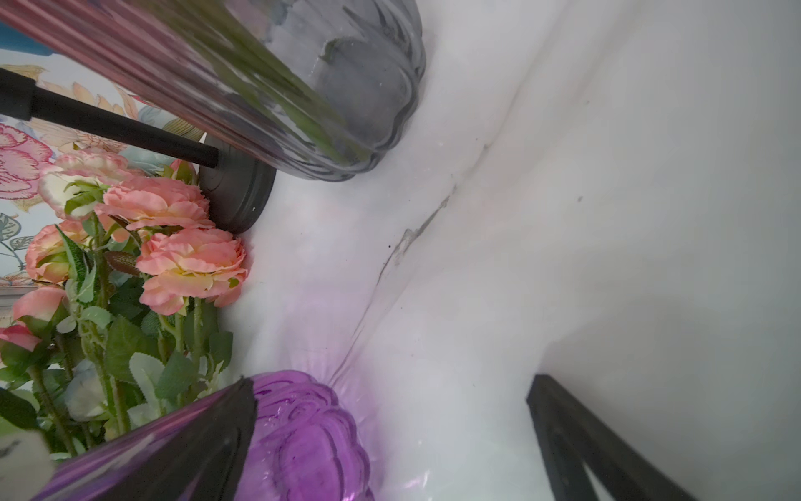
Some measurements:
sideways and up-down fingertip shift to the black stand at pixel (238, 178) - Left 118 millimeters and up 32 millimeters.
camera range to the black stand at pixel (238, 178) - 213 millimeters.
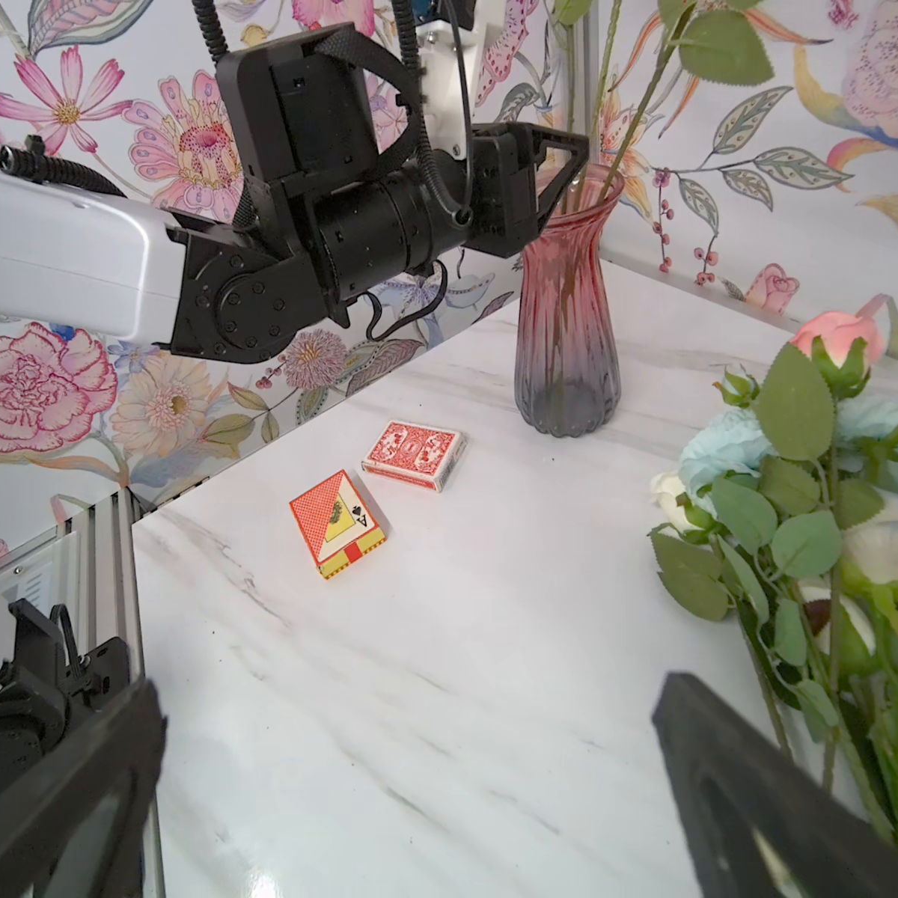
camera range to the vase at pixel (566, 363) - 453 millimeters.
